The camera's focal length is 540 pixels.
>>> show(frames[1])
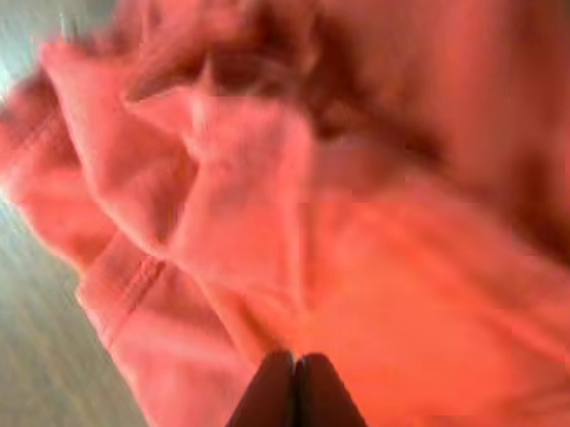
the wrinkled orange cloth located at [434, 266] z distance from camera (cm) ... 16
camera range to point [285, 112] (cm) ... 16
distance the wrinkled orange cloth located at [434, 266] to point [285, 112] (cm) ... 6
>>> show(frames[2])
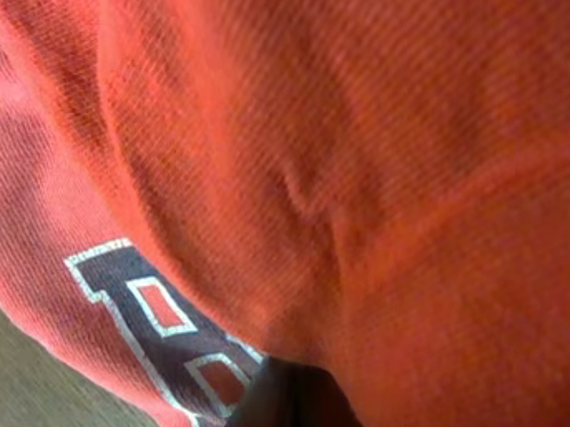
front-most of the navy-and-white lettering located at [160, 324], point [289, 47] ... point [289, 47]
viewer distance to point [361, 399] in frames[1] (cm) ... 17
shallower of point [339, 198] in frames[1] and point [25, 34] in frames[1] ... point [339, 198] in frames[1]
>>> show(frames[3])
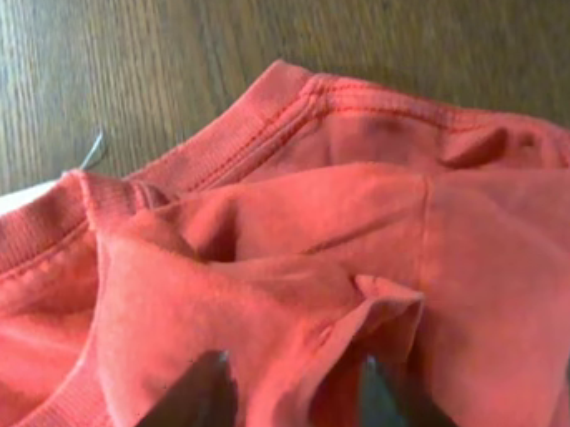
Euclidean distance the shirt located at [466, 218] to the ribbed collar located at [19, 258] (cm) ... 12
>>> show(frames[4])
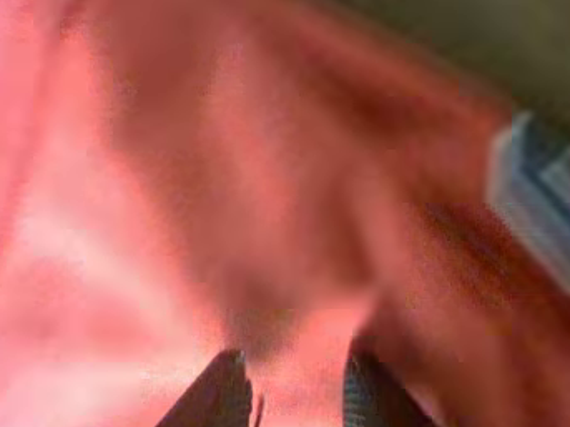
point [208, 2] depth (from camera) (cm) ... 10
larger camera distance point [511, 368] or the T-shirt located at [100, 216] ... T-shirt located at [100, 216]
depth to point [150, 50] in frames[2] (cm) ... 8
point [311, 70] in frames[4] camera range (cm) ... 9
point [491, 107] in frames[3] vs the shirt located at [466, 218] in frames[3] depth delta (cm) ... 5
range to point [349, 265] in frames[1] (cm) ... 17
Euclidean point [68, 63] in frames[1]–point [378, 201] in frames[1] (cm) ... 12
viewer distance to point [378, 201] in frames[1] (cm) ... 16
